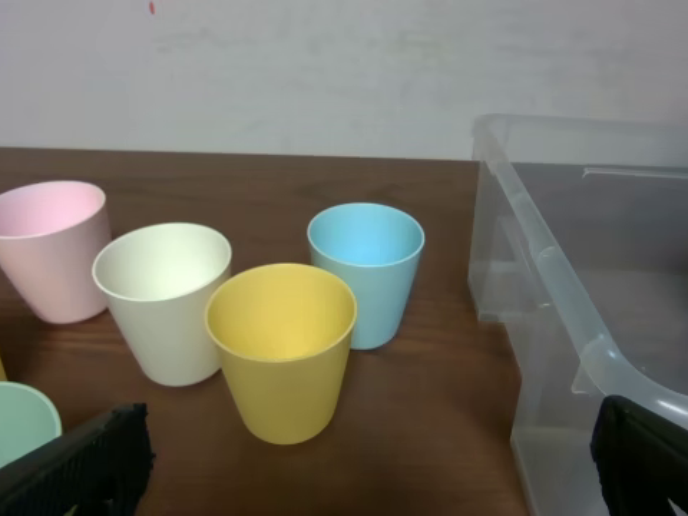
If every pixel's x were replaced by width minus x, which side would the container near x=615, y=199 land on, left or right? Left
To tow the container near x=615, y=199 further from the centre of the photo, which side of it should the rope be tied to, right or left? Right
